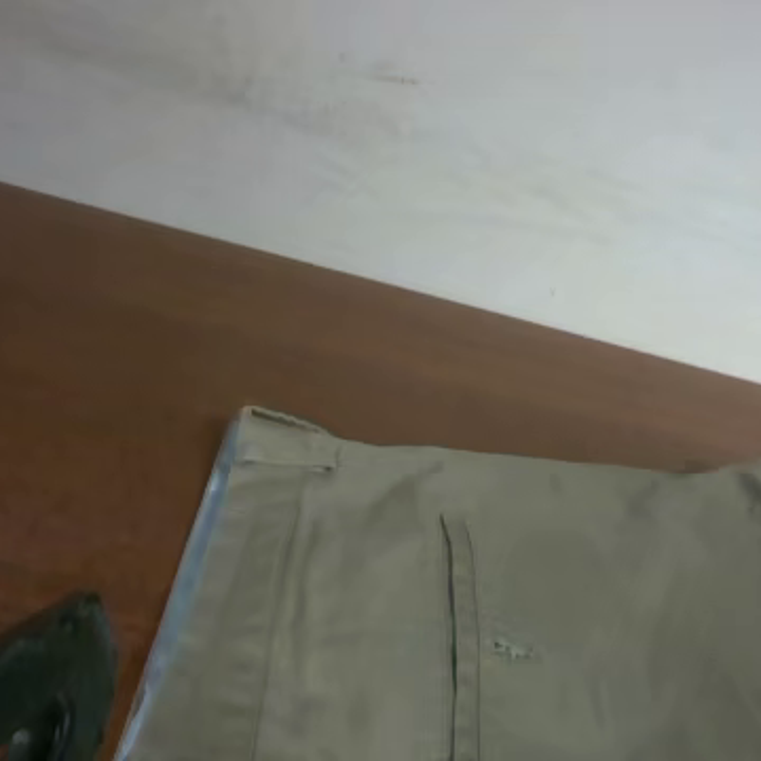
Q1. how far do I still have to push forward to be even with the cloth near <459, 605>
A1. 17.8cm or so.

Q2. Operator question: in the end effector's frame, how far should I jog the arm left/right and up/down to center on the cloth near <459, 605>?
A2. It's 0.5cm right and 16.8cm down in the gripper's frame.

